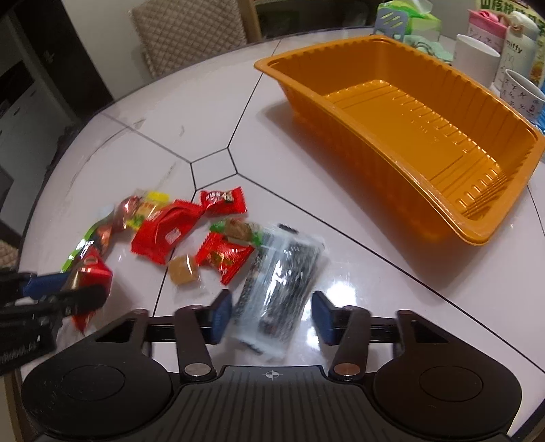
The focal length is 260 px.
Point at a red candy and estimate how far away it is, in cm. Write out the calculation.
Pixel: (216, 203)
Edges: (201, 204), (244, 199)
Size in pixels = √((244 - 201)² + (204 - 199)²) = 43 px
Actual size ≈ 3.7 cm
Depth = focal length × actual size / size in pixels = 260 × 3.7 / 43 = 22.4 cm
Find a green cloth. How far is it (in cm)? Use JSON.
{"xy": [421, 43], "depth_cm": 30.3}
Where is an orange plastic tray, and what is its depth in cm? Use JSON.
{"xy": [405, 120], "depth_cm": 25.0}
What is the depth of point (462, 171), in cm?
20.4
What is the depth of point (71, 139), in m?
0.408
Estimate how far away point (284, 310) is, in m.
0.158
